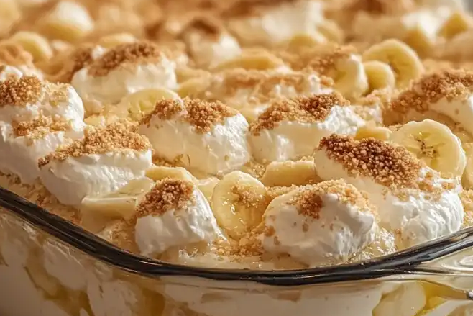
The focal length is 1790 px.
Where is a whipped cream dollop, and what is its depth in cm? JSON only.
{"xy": [393, 188], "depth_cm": 63.0}
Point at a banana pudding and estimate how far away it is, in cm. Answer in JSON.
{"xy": [233, 175], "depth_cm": 65.6}
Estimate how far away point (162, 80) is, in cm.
75.9
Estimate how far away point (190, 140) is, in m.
0.68
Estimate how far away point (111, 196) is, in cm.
65.4
